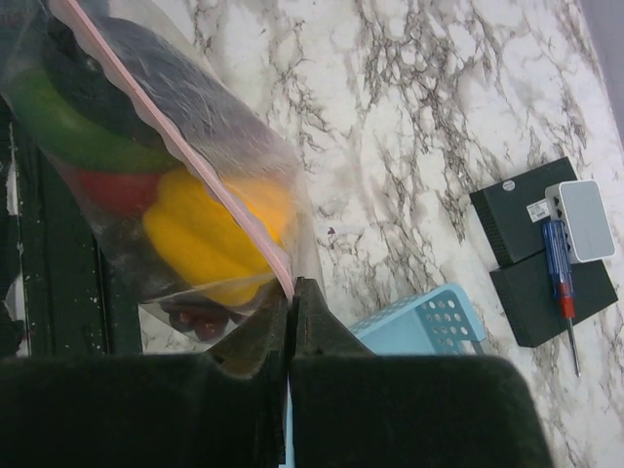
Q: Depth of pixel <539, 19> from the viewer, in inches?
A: about 23.2 in
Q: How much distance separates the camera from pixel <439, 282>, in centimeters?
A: about 46.2 cm
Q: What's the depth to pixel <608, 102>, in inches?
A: about 23.7 in
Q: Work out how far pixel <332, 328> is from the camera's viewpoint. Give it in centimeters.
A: about 9.3 cm
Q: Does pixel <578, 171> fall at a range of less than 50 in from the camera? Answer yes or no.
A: yes
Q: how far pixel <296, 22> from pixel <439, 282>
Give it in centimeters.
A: about 36.4 cm
